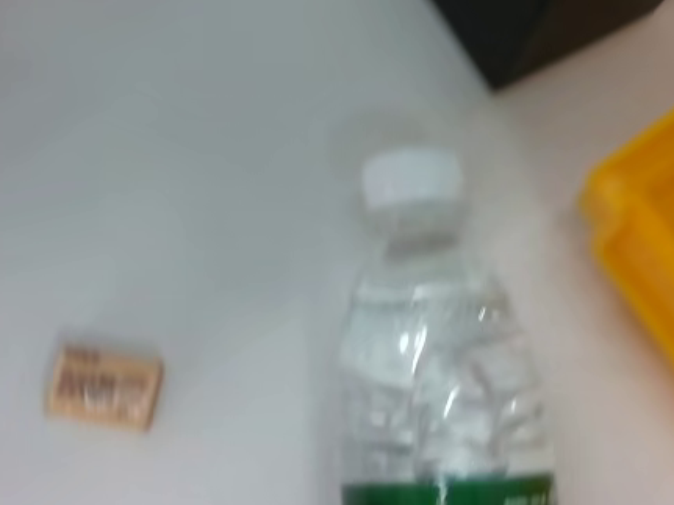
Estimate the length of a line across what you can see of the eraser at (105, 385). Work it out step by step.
Real size ≈ 3.4 cm
Edge pixels: (48, 376), (157, 394)
Size in pixels = sqrt((157 - 48)^2 + (394 - 376)^2) = 110 px
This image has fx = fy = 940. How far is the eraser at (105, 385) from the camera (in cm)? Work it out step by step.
Depth = focal length * real size / size in pixels = 940 * 3.4 / 110 = 29.1 cm
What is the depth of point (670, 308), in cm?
27.9
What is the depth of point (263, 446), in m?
0.296
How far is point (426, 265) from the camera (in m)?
0.286
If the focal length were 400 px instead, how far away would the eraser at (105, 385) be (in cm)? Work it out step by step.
Depth = focal length * real size / size in pixels = 400 * 3.4 / 110 = 12.4 cm
